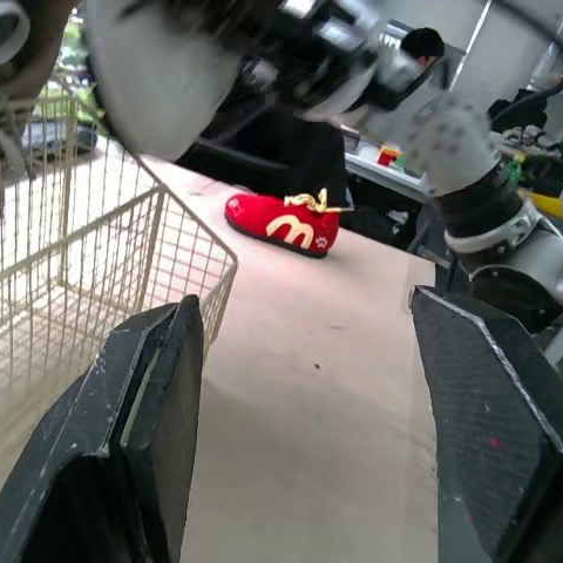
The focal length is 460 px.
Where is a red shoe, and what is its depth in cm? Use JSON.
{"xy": [298, 223], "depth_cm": 60.0}
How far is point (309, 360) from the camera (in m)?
0.43
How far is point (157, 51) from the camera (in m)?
0.18
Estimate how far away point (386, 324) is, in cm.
51.8
